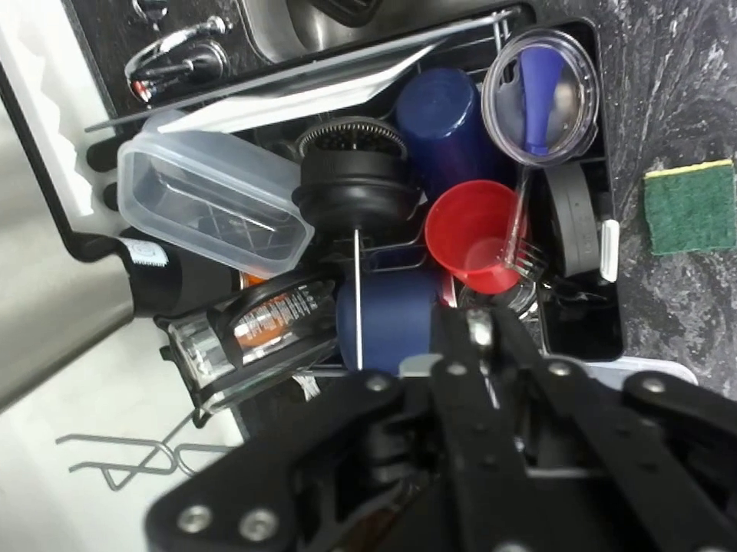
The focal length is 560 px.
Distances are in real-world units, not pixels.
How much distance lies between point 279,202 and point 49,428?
289 millimetres

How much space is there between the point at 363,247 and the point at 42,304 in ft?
0.962

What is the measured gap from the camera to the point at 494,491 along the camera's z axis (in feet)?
0.263

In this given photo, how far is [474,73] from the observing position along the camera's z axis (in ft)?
1.350

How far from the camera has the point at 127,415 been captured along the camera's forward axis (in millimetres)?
580

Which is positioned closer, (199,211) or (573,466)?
(573,466)

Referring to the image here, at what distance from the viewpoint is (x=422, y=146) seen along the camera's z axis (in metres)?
0.413

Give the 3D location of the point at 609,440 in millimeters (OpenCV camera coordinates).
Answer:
(41, 28, 94)

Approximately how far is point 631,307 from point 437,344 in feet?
1.677

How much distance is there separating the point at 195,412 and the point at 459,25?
0.405m

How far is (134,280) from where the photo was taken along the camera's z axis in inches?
14.66

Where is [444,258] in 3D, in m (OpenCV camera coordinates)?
(0.061, -0.014, 0.449)

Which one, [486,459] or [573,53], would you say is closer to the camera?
[486,459]

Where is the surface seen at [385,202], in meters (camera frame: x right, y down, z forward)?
(0.013, -0.056, 0.432)

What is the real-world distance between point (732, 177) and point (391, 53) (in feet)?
1.058

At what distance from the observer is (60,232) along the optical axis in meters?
0.323

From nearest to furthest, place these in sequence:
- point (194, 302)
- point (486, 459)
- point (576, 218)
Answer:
point (486, 459), point (576, 218), point (194, 302)

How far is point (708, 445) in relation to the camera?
0.107 metres

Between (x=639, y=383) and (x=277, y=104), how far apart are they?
0.318 meters

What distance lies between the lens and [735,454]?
103 millimetres

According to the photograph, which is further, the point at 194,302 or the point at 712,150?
the point at 194,302

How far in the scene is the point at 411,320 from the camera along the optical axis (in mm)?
471

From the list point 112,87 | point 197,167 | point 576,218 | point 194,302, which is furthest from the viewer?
point 112,87
